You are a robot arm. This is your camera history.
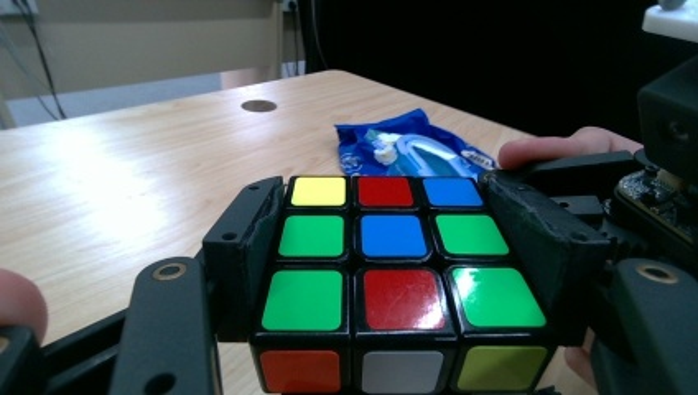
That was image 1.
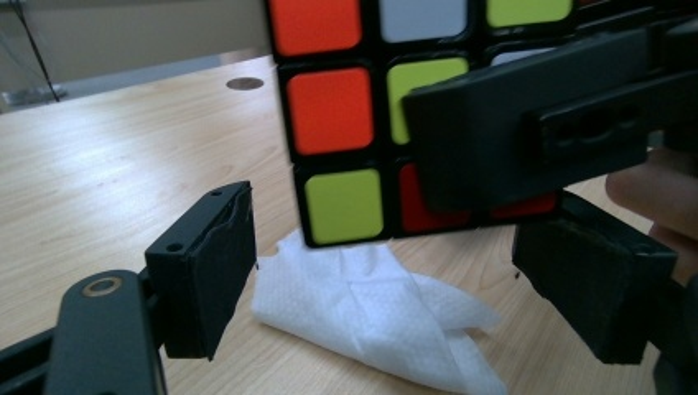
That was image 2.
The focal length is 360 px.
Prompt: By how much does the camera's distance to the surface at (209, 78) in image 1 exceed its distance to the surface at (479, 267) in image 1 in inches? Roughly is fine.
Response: The gap is 62 inches.

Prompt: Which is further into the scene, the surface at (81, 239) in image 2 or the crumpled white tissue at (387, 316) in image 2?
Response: The surface at (81, 239) in image 2 lies farther out.

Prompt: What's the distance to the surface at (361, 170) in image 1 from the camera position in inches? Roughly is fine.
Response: Somewhere near 14 inches.

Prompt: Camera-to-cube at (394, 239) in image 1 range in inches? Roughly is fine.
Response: About 3 inches from the camera.

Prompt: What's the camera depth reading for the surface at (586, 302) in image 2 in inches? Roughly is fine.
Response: Roughly 3 inches from the viewpoint.

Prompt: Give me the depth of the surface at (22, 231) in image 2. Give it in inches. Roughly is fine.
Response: It's about 9 inches away.

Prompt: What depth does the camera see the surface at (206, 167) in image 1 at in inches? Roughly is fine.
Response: Maybe 14 inches.

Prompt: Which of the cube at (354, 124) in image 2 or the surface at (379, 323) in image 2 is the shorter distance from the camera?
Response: The closer one is the cube at (354, 124) in image 2.

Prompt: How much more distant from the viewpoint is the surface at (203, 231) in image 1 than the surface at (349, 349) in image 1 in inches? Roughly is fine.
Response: by 8 inches

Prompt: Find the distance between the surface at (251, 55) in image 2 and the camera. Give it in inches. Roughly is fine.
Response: It's roughly 68 inches from the lens.

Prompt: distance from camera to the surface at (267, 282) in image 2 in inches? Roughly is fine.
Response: Maybe 8 inches.

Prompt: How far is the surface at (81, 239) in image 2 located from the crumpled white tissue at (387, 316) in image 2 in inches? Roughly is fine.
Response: It comes to 8 inches.

